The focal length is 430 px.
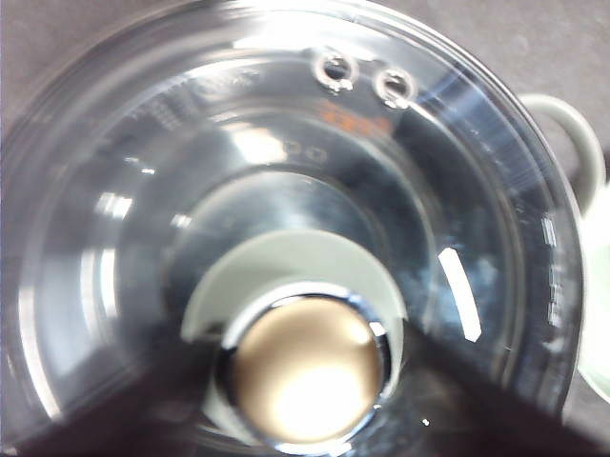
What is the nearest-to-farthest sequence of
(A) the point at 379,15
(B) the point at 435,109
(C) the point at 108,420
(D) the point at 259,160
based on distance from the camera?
(C) the point at 108,420 → (A) the point at 379,15 → (B) the point at 435,109 → (D) the point at 259,160

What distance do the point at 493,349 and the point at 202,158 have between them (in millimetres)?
171

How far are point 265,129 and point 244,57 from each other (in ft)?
0.17

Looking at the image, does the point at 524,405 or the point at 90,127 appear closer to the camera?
the point at 524,405

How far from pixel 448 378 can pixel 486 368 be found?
0.14 m

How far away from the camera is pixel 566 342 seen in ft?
0.61

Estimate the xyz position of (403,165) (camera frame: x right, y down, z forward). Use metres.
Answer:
(0.046, -0.033, 0.230)

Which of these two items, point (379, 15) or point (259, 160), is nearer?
point (379, 15)

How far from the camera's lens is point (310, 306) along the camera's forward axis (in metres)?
0.10

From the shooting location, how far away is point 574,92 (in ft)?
1.06

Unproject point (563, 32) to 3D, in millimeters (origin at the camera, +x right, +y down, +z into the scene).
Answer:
(183, -145, 322)

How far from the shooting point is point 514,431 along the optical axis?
2.76 inches

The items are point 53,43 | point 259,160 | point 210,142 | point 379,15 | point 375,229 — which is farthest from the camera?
point 53,43

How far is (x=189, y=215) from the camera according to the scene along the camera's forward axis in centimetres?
24.0

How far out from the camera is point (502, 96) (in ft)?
0.58

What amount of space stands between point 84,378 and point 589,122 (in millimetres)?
365

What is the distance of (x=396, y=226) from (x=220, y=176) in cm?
10.5

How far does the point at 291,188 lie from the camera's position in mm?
251

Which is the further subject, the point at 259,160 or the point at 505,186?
the point at 259,160

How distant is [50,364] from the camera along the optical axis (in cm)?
18.0

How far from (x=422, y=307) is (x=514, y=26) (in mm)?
221

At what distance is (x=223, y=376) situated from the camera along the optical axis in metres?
0.10

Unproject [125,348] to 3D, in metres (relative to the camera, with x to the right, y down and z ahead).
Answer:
(-0.095, 0.060, 0.214)
